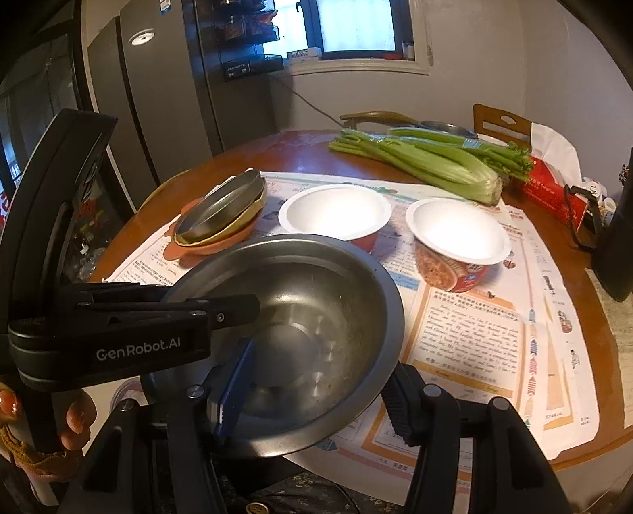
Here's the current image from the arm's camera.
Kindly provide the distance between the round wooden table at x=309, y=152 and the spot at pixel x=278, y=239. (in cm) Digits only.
48.2
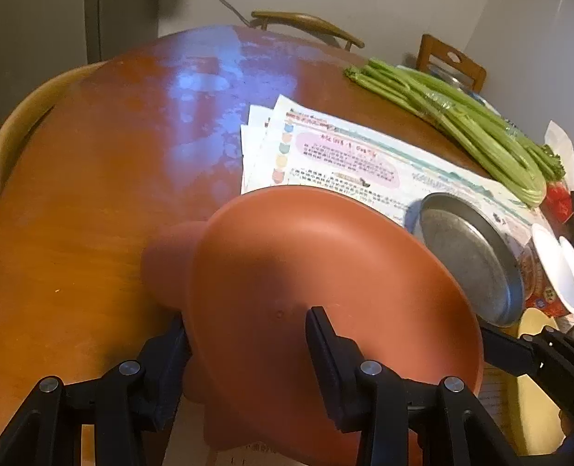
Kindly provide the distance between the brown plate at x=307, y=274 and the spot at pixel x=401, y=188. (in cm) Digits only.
16.1
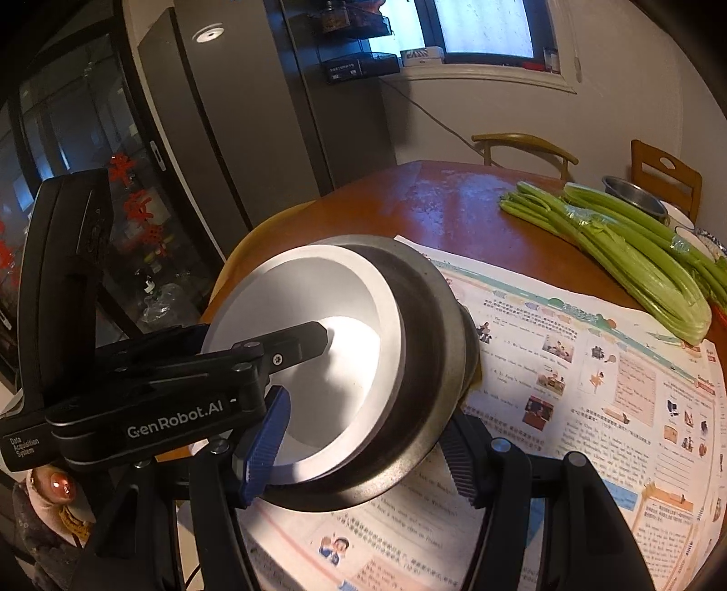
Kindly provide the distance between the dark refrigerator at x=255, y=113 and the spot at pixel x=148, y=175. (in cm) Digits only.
88.1
